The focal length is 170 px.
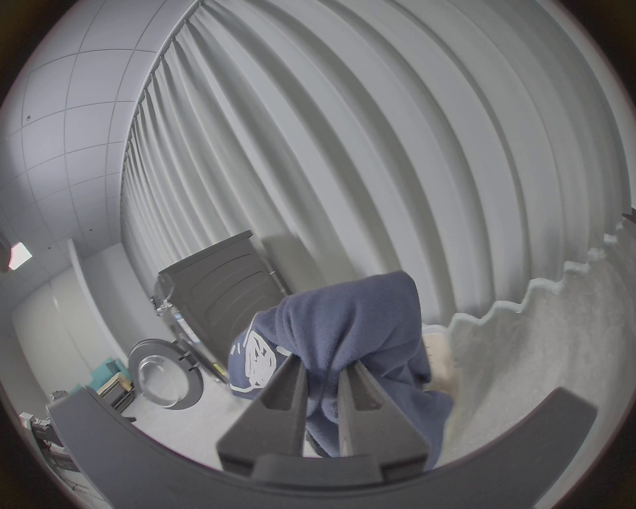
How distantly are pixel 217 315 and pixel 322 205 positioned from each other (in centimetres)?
60.3

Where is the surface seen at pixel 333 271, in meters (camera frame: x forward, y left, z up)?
(0.777, -0.071, -0.080)

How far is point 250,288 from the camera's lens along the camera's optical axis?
2.038 ft

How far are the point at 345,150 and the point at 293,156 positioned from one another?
250 mm

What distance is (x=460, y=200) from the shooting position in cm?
46.7

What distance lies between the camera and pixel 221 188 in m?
0.868

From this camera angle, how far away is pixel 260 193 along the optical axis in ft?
2.657

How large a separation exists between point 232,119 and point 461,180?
1025 millimetres

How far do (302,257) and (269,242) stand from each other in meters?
0.183

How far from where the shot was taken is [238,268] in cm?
61.2

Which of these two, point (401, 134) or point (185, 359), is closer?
point (401, 134)

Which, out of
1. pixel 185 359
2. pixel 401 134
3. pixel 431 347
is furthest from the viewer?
pixel 185 359

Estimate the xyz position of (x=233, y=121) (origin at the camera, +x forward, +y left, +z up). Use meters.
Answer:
(0.669, 0.423, 0.659)

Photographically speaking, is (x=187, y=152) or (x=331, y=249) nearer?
(x=331, y=249)

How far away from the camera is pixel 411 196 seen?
0.545 metres

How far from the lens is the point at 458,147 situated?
17.47 inches

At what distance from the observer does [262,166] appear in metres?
0.674
